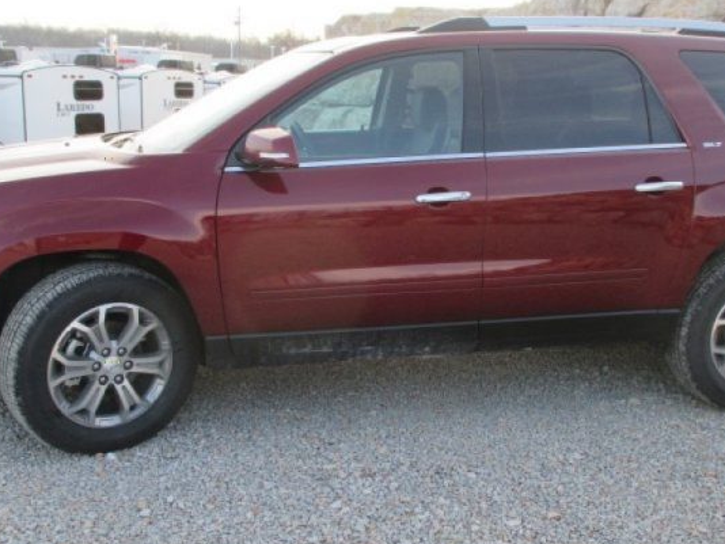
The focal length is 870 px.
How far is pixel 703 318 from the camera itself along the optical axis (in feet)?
13.7

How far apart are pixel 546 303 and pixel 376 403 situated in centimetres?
97

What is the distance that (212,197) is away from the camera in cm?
367

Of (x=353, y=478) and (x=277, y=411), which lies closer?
(x=353, y=478)

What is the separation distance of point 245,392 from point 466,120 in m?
1.73

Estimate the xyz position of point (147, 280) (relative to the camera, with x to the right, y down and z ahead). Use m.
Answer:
(-0.90, 0.03, 3.68)

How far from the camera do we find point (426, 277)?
3879 mm

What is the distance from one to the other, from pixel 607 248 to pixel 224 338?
1794mm

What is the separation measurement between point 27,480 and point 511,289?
220 cm

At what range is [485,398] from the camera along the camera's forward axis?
439 centimetres

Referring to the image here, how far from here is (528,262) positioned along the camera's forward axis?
13.0 ft

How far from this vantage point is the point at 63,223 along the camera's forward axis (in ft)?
11.7

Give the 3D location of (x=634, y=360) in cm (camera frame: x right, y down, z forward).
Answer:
(156, 51, 498)

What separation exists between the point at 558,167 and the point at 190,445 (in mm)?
2057

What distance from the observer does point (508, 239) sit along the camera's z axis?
392 centimetres

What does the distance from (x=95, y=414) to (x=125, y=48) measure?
120 feet

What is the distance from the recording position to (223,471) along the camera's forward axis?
3578 mm

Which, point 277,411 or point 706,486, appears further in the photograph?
point 277,411

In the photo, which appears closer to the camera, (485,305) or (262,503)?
(262,503)

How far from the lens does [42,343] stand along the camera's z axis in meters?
3.53

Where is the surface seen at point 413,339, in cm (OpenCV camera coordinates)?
(23, 31, 397)
